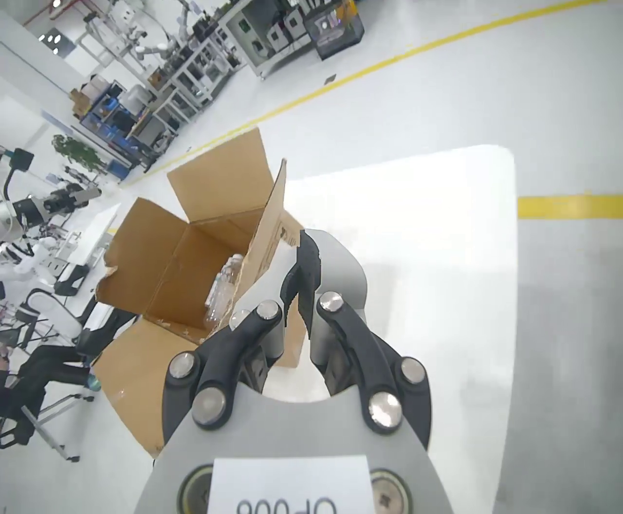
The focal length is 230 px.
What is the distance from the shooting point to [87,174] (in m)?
4.85

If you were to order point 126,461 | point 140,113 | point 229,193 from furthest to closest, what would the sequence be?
1. point 140,113
2. point 126,461
3. point 229,193

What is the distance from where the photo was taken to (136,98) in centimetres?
398.7

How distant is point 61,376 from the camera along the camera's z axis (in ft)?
5.30

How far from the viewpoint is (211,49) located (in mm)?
4144

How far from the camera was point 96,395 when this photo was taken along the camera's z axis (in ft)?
5.98

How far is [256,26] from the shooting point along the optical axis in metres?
2.88

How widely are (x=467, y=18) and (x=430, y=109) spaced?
1.05 meters

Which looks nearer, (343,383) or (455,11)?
(343,383)

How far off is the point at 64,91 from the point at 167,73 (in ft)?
6.46

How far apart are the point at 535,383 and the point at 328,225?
79.7cm

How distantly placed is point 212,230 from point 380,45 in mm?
2506

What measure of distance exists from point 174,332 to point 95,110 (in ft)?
19.26

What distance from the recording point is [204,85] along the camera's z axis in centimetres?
405.8

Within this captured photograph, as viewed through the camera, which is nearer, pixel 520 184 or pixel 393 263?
pixel 393 263

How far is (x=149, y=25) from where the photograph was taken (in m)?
4.33

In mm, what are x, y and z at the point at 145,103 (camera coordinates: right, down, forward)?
(-2879, -2601, 4054)

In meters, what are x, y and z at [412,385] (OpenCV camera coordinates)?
(0.032, 0.040, 0.065)

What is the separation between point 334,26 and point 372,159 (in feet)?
6.17

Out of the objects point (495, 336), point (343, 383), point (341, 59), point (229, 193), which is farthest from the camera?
point (341, 59)

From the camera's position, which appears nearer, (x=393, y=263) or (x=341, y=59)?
(x=393, y=263)

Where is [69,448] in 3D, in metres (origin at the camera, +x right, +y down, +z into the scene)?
(-1.968, 1.706, 1.687)

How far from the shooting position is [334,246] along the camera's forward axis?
0.352ft
